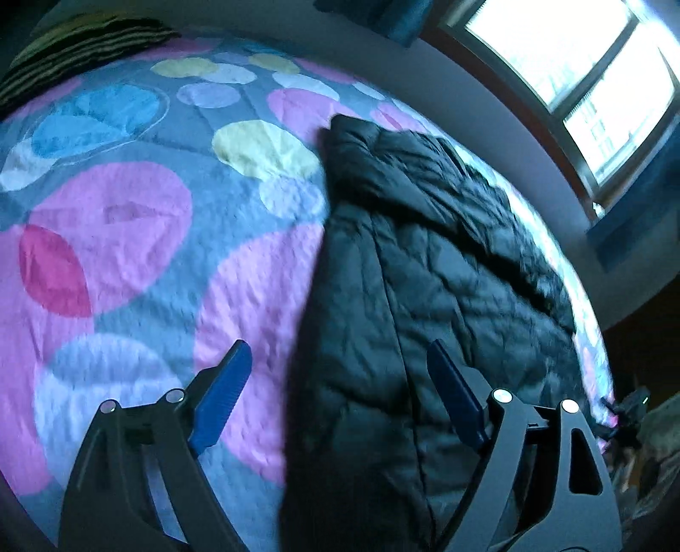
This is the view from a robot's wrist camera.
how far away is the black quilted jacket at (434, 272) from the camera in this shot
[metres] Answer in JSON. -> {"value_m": 0.174}
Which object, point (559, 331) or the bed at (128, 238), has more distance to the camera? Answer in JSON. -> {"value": "point (559, 331)"}
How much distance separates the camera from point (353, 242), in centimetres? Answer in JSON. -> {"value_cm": 16.8}
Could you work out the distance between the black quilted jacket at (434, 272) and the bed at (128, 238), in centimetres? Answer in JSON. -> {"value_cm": 19.1}
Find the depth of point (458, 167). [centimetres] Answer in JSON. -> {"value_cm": 39.3}
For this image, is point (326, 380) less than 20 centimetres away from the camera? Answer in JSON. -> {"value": true}
